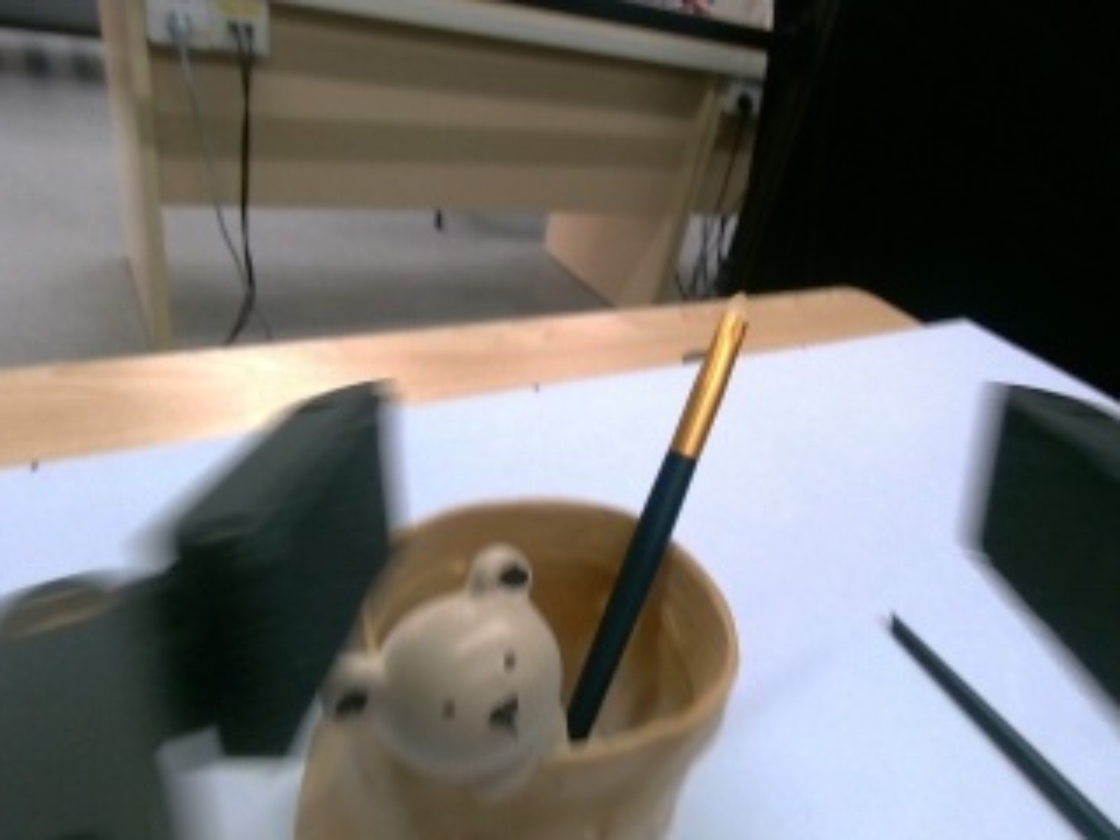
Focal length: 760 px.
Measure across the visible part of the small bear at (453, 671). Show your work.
Actual size ≈ 3.2 cm
Endpoints: (410, 614), (531, 772)
Size in the image = sqrt((531 - 410)^2 + (772 - 614)^2) = 199 px
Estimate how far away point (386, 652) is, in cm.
11.1
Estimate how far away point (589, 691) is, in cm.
13.6
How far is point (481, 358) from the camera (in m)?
0.428
